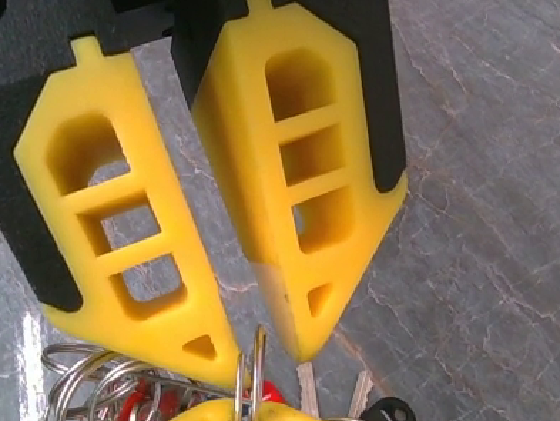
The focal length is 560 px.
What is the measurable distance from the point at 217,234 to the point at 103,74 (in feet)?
0.772

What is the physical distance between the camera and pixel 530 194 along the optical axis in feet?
1.084

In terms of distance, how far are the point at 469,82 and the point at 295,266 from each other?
0.321 meters

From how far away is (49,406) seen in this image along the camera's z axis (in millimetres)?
248

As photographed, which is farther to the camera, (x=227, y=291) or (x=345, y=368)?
(x=227, y=291)

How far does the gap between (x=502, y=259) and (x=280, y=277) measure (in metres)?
0.241

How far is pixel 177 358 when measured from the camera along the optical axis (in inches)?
3.66

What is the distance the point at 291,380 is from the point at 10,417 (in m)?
0.135

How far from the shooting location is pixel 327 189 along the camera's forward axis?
95 millimetres

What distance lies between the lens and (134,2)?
0.370 feet

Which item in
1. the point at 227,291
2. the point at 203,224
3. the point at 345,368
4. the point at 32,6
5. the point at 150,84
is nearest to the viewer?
the point at 32,6

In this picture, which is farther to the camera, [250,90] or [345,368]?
[345,368]

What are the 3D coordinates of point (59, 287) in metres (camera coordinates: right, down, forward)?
(-0.034, 0.012, 0.084)

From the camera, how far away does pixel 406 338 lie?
0.282m

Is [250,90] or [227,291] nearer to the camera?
[250,90]

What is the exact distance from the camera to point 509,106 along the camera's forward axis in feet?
1.207

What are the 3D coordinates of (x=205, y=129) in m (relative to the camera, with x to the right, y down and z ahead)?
(-0.017, -0.018, 0.123)

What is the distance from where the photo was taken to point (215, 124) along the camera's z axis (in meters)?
0.111

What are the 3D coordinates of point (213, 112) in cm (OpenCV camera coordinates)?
(-1.3, -1.9, 11.0)

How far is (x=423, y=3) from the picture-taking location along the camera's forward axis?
421mm

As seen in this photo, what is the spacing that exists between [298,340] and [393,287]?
20.4cm

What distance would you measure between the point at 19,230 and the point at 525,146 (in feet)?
1.092

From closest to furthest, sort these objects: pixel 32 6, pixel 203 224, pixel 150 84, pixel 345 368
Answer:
1. pixel 32 6
2. pixel 345 368
3. pixel 203 224
4. pixel 150 84
